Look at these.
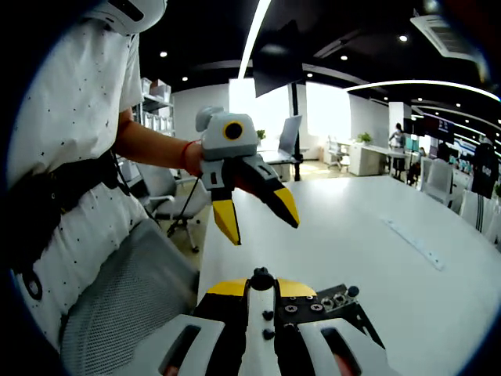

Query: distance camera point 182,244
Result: 152.5 cm.
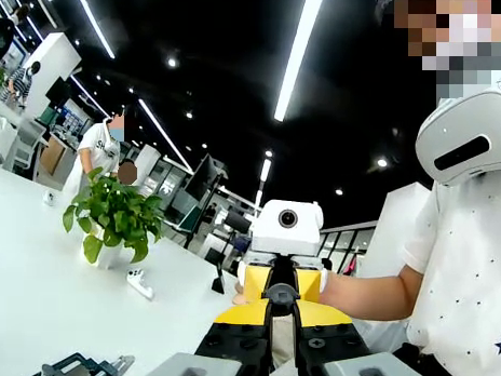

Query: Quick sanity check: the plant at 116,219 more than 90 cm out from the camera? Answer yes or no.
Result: No.
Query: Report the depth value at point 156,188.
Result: 531.7 cm.
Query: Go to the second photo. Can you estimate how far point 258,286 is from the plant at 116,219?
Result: 58.2 cm.
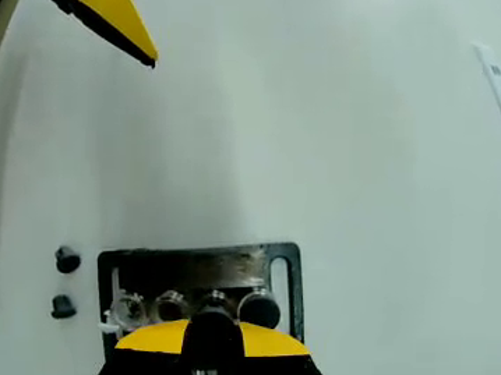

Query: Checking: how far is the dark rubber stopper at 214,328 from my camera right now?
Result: 11.3 cm.
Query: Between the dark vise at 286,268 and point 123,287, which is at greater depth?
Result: The dark vise at 286,268.
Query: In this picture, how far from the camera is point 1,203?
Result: 18.3 cm.
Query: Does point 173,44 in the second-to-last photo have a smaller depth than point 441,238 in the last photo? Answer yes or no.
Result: No.
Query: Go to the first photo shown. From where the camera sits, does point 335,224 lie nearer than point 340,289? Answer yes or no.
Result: No.
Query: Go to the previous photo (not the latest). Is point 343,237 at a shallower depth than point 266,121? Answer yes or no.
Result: No.
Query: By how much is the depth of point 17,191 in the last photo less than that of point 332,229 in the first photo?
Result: 26.0 cm.
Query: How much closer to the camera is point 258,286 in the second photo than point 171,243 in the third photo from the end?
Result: 14.8 cm.
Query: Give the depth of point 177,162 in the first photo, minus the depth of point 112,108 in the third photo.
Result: 8.2 cm.
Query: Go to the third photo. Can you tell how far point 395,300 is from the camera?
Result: 19.7 cm.
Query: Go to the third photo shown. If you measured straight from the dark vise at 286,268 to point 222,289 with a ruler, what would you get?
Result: 6.1 cm.
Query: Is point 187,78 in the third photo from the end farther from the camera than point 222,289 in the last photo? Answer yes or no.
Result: Yes.
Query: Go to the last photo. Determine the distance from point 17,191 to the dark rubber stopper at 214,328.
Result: 19.8 cm.
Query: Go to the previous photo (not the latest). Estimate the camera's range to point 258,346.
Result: 6.6 cm.
